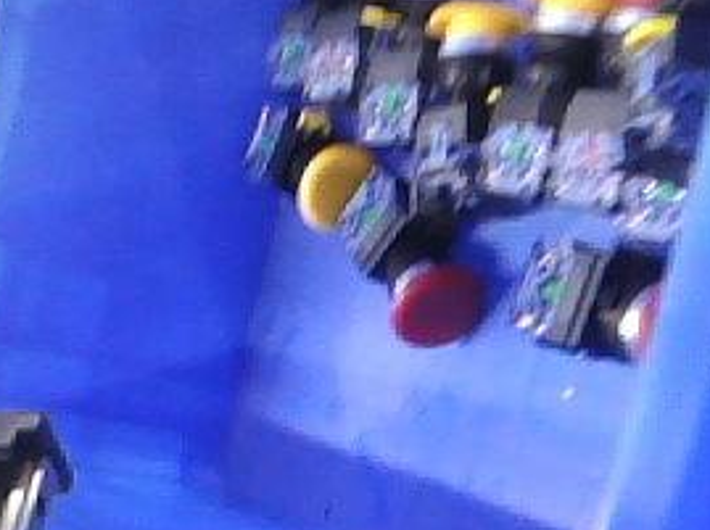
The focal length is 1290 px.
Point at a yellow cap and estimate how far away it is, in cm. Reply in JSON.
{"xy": [336, 172], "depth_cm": 52.7}
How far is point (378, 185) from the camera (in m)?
0.501
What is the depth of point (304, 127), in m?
0.555
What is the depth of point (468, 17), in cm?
45.7
